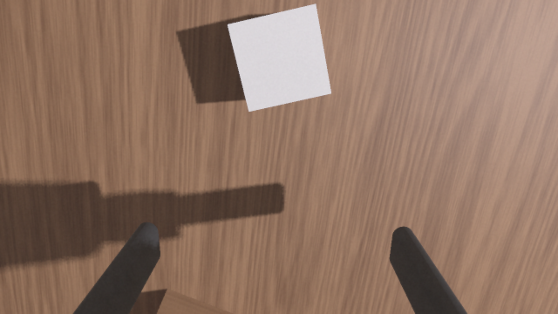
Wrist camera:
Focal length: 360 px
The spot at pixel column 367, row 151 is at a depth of 185 millimeters.
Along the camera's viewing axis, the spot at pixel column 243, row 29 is 135 millimeters out.
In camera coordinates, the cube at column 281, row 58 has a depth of 139 millimeters.
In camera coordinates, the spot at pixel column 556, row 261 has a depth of 207 millimeters.
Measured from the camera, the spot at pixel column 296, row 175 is 189 millimeters away.
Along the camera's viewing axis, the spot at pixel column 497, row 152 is 187 millimeters out.
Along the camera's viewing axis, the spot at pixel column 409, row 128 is 182 millimeters out.
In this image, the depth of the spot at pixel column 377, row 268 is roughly 206 millimeters.
